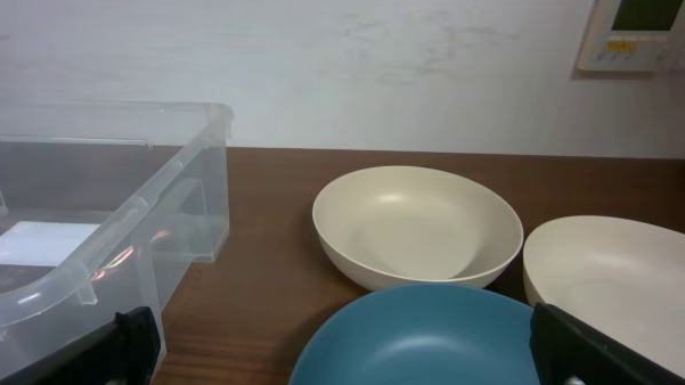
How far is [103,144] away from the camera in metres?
0.385

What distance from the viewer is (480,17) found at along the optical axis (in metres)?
0.525

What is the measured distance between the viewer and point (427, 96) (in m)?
0.579

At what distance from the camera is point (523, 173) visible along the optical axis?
55.7cm

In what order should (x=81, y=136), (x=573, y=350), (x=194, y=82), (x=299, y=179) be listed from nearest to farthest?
(x=573, y=350) < (x=81, y=136) < (x=299, y=179) < (x=194, y=82)

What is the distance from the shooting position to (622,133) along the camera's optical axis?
598 mm

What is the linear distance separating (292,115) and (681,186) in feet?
1.905

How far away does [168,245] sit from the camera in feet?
0.930

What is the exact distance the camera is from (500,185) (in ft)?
1.715

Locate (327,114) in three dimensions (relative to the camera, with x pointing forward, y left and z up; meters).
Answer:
(0.596, 0.024, 0.126)

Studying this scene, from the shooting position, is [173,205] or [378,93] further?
[378,93]

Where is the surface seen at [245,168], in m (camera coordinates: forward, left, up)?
(0.546, 0.144, 0.036)

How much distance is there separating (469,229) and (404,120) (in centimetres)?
25.3

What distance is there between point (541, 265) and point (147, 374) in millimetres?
341

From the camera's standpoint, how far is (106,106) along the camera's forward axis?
0.365 meters

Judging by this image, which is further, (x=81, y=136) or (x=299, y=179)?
(x=299, y=179)

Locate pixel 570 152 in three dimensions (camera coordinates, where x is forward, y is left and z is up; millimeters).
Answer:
(615, -377, 67)

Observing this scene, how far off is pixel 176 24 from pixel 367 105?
0.311m

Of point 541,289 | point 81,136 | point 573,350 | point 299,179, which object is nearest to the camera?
point 573,350

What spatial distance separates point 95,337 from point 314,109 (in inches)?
21.36

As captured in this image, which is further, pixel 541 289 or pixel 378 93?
pixel 378 93

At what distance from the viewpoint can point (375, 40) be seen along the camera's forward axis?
542mm

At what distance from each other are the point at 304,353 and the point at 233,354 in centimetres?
8.5
